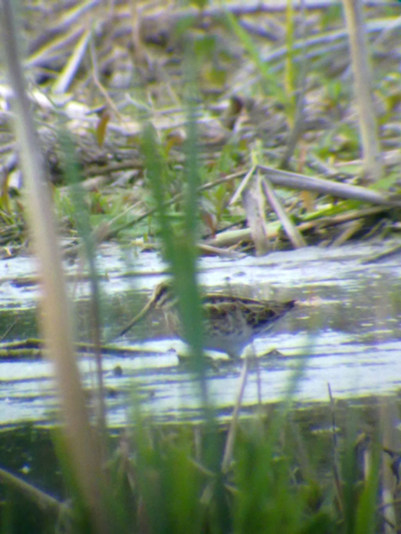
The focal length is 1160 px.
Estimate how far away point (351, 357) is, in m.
1.37
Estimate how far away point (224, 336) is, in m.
1.44
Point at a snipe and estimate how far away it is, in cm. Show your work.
Location: (219, 317)
Edge pixels: (139, 312), (291, 309)
Span in pixels = sqrt((291 - 139)^2 + (312 - 309)^2) = 152 px
Actual span ≈ 19.5 cm
Depth = focal length * actual span / span in pixels = 1160 * 19.5 / 152 = 148.8 cm
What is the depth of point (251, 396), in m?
1.26
